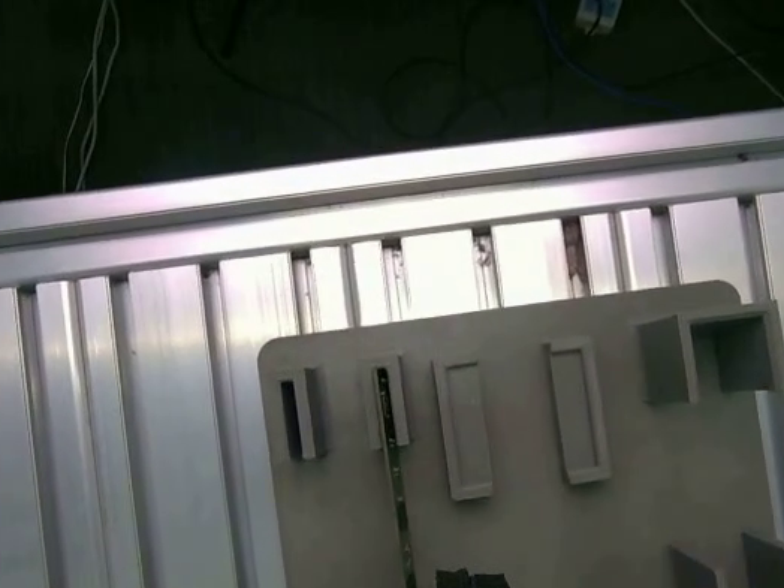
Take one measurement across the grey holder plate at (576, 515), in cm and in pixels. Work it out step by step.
Actual size ~ 20.6 cm
Opposite edges: (284, 549), (766, 486)
Apparent size = sqrt((766 - 284)**2 + (549 - 486)**2) = 486 px
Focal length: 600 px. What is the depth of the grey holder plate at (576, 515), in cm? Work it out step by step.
Distance from the camera = focal length * actual size / apparent size = 600 * 20.6 / 486 = 25.4 cm
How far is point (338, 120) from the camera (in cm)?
110.3
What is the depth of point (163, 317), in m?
0.256
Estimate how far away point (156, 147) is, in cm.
109.8
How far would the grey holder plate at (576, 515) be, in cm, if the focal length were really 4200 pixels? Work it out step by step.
Distance from the camera = focal length * actual size / apparent size = 4200 * 20.6 / 486 = 178.0 cm
